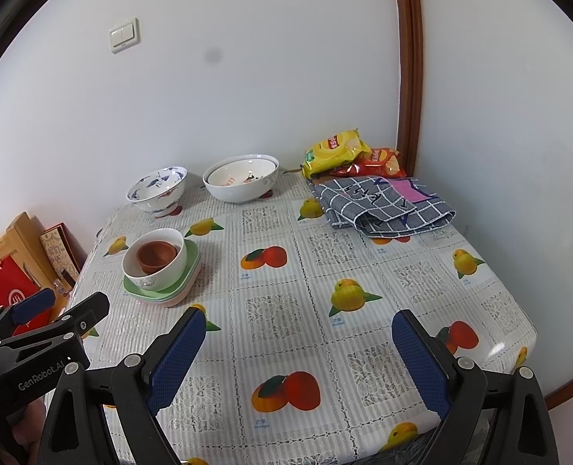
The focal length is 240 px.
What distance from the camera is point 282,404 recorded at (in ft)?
0.783

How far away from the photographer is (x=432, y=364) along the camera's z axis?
6.7cm

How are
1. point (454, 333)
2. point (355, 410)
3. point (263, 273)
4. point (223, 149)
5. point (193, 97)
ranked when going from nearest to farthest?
point (355, 410), point (454, 333), point (263, 273), point (193, 97), point (223, 149)

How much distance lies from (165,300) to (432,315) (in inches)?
16.23

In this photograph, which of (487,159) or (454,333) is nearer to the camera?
(454,333)

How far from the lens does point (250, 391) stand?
0.254 m

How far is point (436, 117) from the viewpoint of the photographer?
563 mm

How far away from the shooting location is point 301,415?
225 mm

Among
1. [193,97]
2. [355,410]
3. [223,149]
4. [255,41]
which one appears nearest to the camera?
[355,410]

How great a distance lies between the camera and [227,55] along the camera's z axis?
20.26 inches

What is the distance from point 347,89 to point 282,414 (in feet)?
2.542

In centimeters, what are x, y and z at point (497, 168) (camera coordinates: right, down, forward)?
(48.5, -15.8, 39.3)

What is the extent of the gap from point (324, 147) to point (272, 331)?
487 millimetres

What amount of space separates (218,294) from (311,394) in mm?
214

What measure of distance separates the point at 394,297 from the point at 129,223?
676mm

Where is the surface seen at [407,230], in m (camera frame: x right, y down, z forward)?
(0.236, -0.007, 0.438)

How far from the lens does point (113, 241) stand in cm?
52.9

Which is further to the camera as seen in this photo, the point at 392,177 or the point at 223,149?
the point at 223,149

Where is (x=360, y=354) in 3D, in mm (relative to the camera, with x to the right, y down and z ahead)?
(96, 159, 280)

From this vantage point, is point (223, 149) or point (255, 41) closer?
point (255, 41)

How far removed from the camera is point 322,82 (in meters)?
0.603

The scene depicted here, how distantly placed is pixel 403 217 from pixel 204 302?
412 mm

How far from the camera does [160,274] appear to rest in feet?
1.087
